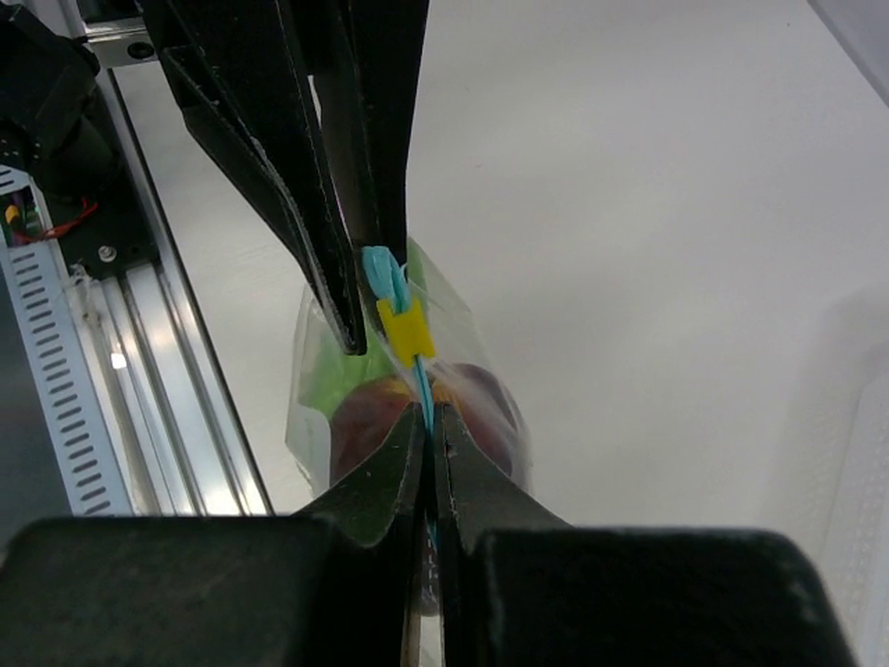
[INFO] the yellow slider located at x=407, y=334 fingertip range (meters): 0.03
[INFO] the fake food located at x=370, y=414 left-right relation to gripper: left
